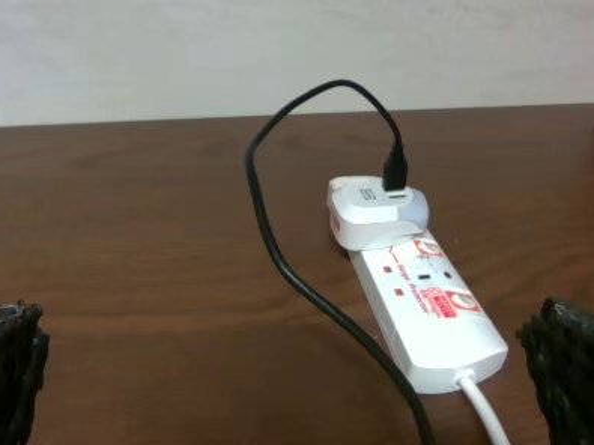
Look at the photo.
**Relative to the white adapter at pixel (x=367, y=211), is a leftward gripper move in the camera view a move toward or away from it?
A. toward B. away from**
B.

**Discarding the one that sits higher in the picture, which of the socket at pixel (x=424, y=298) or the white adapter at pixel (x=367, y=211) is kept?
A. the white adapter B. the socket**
B.

